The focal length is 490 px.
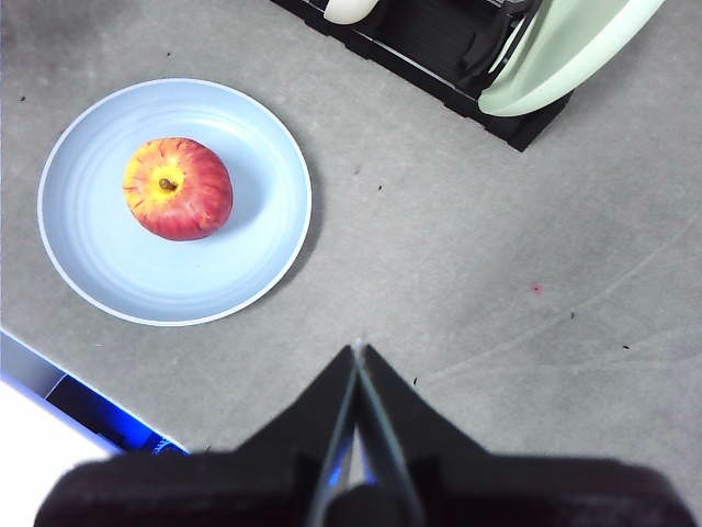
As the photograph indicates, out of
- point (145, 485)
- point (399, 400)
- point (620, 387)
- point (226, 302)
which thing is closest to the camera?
point (145, 485)

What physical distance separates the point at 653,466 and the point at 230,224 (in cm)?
39.8

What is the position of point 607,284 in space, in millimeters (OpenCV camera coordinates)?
(217, 20, 437)

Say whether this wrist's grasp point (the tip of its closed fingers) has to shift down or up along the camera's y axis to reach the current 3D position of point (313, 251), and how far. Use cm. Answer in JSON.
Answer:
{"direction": "up", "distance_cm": 3.4}

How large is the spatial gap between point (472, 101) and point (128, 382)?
0.360 meters

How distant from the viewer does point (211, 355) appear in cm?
38.0

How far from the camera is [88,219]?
39.2 centimetres

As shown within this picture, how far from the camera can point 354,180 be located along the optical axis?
0.430 meters

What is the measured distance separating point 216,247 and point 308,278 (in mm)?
78

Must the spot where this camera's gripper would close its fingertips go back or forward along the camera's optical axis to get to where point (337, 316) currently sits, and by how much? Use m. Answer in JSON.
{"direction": "forward", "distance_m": 0.267}

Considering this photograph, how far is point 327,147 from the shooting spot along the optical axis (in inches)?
17.11

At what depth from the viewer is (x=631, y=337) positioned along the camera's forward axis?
1.405ft

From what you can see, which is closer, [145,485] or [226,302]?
[145,485]

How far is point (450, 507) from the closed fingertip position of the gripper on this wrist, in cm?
8.2

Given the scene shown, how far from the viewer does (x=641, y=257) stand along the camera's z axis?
447 mm

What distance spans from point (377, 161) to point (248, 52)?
0.154 metres

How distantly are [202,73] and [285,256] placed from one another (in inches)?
7.28

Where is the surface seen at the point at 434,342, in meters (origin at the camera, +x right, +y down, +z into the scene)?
(0.062, 0.066, 0.405)

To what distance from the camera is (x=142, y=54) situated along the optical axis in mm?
432

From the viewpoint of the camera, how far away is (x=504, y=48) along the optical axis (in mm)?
442

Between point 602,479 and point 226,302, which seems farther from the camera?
point 226,302

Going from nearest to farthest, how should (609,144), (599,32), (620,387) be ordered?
(599,32) < (620,387) < (609,144)

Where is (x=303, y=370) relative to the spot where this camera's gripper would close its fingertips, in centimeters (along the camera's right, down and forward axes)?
(-4.4, 5.9, 25.4)

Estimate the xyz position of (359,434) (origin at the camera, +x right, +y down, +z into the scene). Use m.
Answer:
(0.000, 0.041, 0.117)

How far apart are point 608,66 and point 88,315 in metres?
0.520

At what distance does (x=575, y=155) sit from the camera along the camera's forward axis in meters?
0.462

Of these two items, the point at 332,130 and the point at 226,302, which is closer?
the point at 226,302
